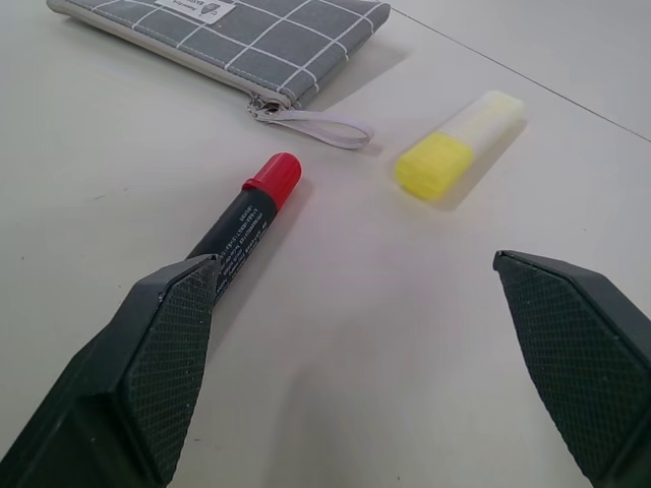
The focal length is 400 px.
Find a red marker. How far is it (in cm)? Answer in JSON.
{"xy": [240, 228], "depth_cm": 14.9}
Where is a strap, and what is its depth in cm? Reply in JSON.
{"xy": [308, 122], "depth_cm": 22.0}
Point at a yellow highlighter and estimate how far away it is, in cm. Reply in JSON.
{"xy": [434, 163], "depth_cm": 18.6}
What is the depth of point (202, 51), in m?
0.228
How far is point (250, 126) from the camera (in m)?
0.218
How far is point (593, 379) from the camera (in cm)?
6.5
